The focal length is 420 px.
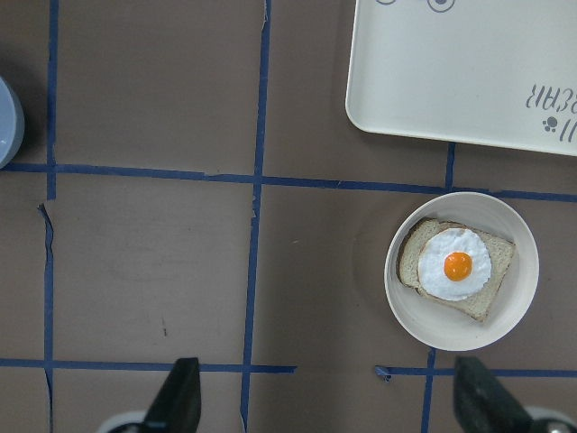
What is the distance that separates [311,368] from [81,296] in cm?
29.9

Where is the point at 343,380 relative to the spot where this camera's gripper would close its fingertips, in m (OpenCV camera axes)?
(0.055, 0.155, 0.382)

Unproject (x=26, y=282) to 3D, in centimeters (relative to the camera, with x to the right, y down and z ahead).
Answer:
(-31.8, 8.0, 49.8)

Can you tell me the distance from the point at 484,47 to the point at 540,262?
0.946ft

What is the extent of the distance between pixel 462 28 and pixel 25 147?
1.780 feet

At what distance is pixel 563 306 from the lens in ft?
1.84

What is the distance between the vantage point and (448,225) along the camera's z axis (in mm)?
515

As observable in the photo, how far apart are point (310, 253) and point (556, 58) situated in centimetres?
39.8

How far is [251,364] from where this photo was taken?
530mm

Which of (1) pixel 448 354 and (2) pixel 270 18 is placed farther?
(1) pixel 448 354

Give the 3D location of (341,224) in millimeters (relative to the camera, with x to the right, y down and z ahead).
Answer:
(61, 10, 523)

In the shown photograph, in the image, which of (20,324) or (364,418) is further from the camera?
(364,418)

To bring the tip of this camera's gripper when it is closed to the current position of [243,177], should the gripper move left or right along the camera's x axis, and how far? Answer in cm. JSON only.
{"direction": "left", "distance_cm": 7.1}

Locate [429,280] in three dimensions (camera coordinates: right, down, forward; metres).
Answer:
(0.168, 0.080, 0.512)

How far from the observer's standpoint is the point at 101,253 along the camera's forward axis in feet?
1.65

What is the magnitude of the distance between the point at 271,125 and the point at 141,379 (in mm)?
354

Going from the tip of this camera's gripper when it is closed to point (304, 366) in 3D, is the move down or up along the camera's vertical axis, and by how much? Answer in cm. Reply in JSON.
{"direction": "down", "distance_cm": 13.5}

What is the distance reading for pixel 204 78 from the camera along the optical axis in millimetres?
493

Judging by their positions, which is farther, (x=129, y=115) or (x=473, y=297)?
(x=473, y=297)

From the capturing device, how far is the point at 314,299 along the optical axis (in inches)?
20.83

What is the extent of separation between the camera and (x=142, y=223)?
1.649ft

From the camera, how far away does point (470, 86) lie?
1.703 ft

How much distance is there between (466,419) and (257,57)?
1.484 ft

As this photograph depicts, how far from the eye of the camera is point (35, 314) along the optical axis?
0.50 metres

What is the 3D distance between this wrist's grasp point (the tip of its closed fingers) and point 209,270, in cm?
37.2
